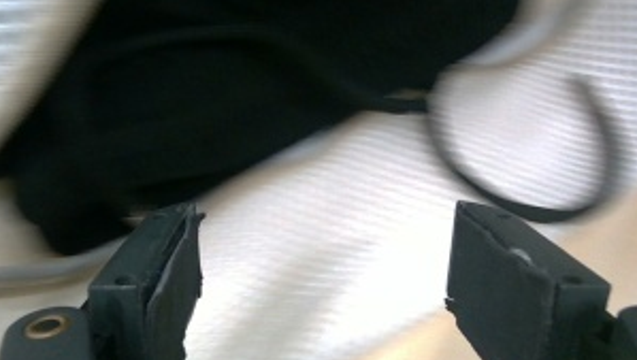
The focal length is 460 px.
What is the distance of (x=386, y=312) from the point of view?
15.7 centimetres

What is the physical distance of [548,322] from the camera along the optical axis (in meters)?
0.070

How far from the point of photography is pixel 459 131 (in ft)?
0.613

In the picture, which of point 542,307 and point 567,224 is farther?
point 567,224

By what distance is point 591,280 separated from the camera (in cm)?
7.0

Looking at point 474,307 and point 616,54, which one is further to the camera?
point 616,54

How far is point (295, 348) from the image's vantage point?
14.8 cm

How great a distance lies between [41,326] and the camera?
0.195 feet

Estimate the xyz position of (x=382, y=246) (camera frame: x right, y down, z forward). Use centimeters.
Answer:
(2.3, 2.4, 16.7)

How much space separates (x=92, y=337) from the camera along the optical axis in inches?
2.36

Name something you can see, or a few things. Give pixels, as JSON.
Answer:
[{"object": "garment", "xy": [265, 75]}]

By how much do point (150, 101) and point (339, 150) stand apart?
7.1 centimetres

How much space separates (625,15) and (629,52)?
0.049ft

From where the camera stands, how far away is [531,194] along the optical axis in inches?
7.11

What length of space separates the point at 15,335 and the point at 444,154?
156 mm

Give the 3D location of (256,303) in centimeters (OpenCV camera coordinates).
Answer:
(-2.1, 4.2, 15.4)

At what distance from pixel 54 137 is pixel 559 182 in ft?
0.607
